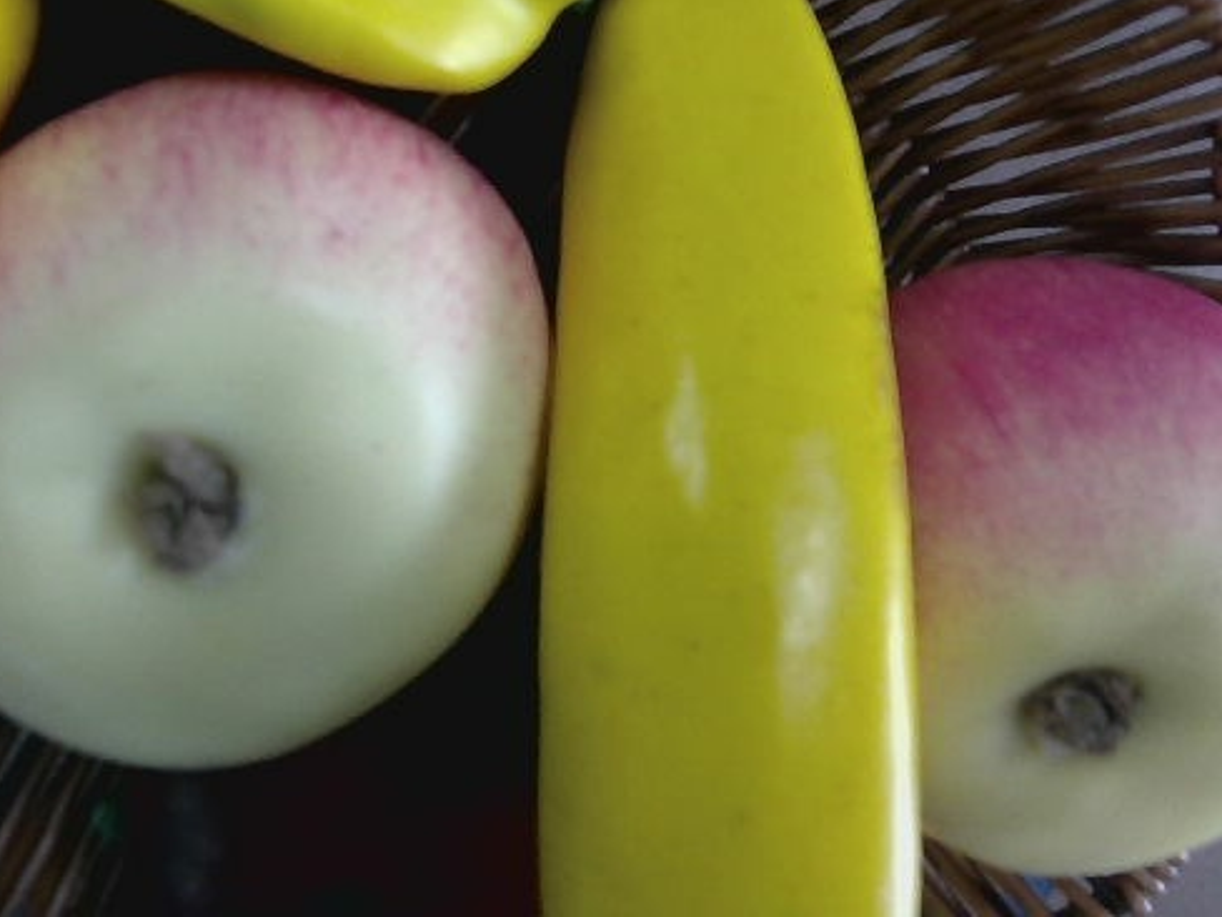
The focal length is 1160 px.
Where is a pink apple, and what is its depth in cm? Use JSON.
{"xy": [199, 442], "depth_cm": 11.1}
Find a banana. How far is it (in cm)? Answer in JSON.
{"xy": [729, 630], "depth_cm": 10.8}
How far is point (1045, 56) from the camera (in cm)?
17.2
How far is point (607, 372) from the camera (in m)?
0.121
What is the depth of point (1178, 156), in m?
0.174
